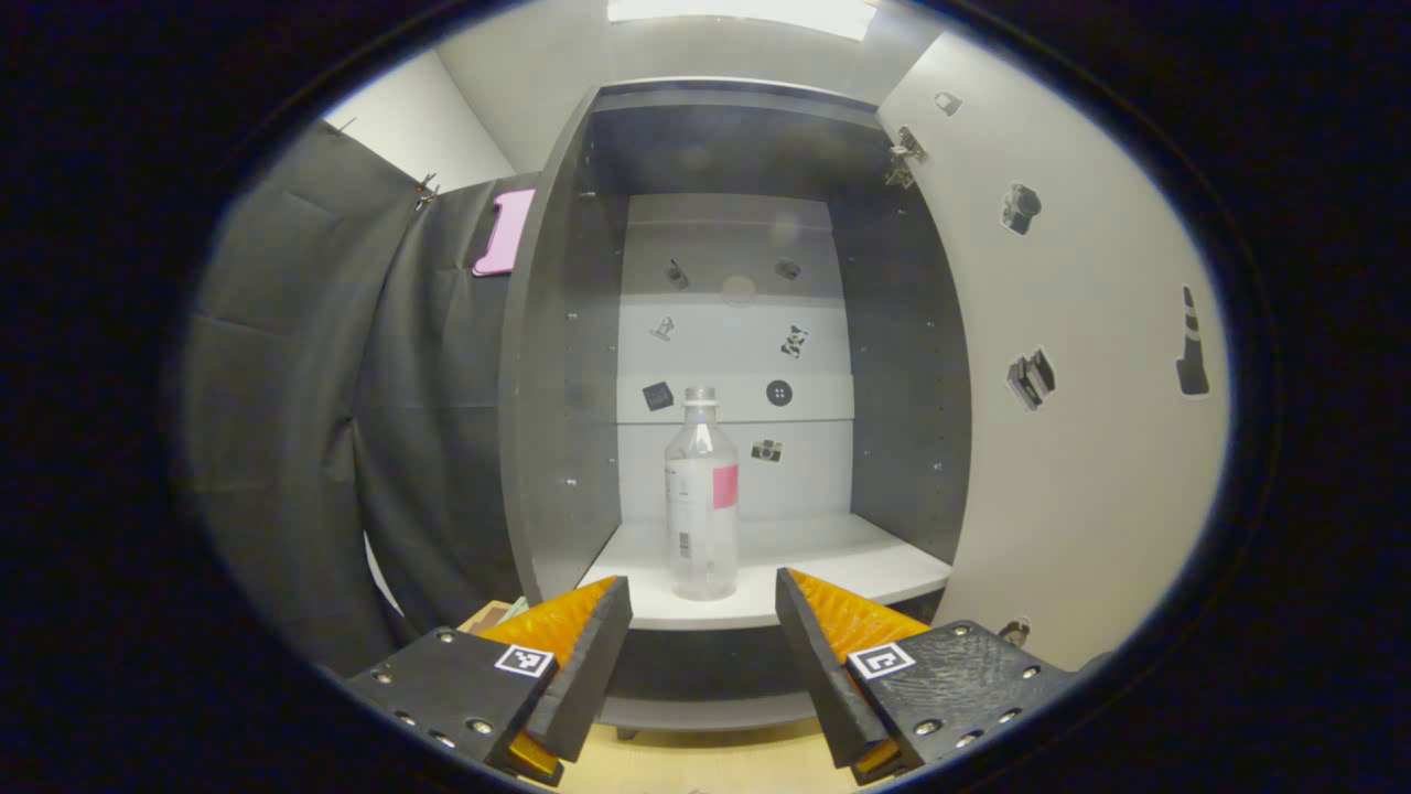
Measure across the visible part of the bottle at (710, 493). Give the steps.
Real span ~ 6.0 cm
Edges: (666, 494), (738, 493)
Apparent span = sqrt((738 - 666)**2 + (494 - 493)**2) = 72 px
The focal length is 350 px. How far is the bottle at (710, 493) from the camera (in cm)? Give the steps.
Distance = focal length * real span / apparent span = 350 * 6.0 / 72 = 29.2 cm
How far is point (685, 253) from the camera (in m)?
0.564
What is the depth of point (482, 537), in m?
0.681
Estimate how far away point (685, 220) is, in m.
0.570
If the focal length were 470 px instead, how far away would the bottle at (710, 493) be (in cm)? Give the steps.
Distance = focal length * real span / apparent span = 470 * 6.0 / 72 = 39.2 cm
